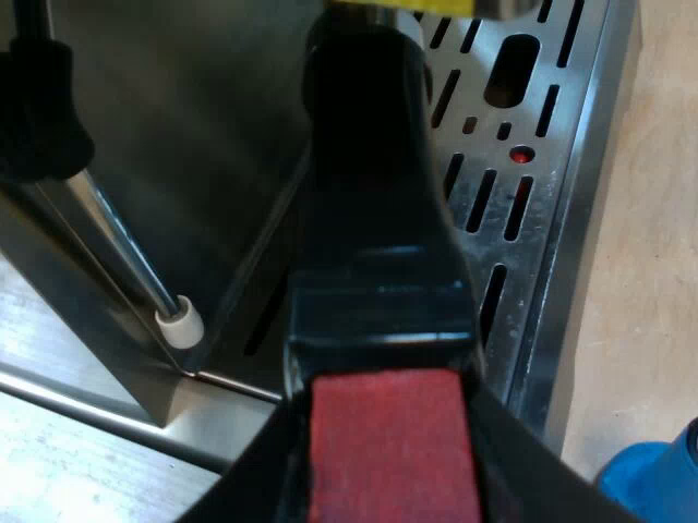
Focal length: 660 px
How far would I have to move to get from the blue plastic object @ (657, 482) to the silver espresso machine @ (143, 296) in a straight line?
17.8 cm
